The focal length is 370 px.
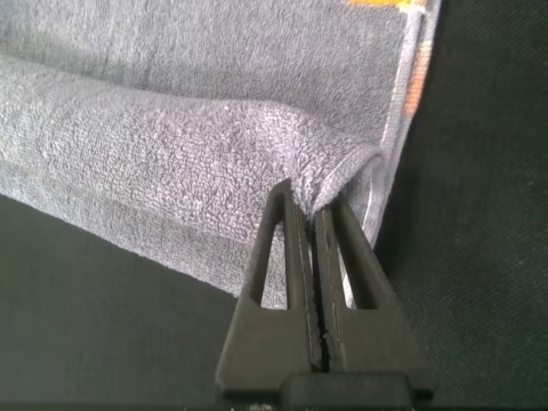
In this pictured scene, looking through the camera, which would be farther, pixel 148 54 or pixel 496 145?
pixel 148 54

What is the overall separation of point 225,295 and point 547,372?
160mm

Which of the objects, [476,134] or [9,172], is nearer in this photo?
[476,134]

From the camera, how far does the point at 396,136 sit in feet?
0.57

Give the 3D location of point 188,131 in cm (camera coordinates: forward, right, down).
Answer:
(16.9, -3.9, -3.3)

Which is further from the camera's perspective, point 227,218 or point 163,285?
point 163,285

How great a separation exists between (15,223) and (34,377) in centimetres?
12.1

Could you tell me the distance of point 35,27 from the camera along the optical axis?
0.26m

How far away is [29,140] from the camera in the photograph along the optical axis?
20.6 cm

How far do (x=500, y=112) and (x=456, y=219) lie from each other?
5.1 cm

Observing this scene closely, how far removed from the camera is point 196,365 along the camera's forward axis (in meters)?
0.23

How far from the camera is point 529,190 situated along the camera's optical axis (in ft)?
0.52

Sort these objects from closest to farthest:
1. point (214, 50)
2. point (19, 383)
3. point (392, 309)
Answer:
point (392, 309) → point (214, 50) → point (19, 383)

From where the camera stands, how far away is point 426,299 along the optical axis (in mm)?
175

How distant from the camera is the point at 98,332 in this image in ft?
0.85

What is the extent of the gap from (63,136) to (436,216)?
0.633 ft

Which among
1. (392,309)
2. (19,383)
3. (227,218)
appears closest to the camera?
(392,309)

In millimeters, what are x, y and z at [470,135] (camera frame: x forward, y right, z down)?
(165, 89, -32)

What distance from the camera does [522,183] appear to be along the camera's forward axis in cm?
15.8

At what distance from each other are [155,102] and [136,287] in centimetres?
12.3

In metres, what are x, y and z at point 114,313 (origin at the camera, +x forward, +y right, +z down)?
(0.252, -0.108, 0.073)

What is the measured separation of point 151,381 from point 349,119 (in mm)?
206

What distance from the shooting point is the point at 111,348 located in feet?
0.83
